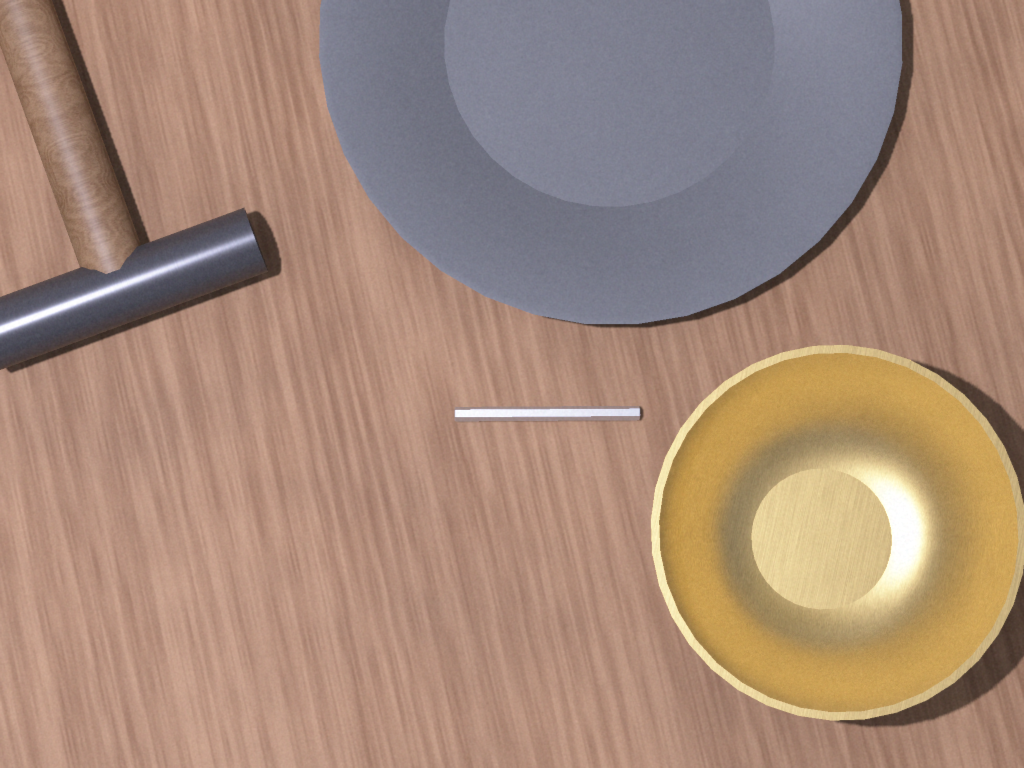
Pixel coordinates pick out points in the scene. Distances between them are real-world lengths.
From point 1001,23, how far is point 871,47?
58 mm

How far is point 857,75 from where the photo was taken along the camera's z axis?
998 mm

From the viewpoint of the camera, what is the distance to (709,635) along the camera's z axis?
0.955m

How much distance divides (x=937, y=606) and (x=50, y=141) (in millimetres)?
383

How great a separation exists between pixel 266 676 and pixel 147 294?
154 mm

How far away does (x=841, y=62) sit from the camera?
100.0 centimetres

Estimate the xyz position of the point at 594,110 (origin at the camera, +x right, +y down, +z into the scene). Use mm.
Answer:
(32, -108, 1005)

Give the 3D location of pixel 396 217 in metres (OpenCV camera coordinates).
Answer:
(-0.045, -0.064, 0.987)

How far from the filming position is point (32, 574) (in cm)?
98.6

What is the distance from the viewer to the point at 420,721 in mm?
980

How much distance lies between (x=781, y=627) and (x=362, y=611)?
16.1 cm

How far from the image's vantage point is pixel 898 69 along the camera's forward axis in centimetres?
99.5

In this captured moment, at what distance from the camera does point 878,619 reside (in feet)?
3.217

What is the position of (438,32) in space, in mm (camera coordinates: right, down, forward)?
(-29, -139, 1008)

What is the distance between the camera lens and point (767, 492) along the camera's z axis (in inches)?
38.89

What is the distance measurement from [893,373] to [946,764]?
0.505 ft

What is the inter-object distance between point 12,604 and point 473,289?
21.5cm

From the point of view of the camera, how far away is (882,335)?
3.280 ft
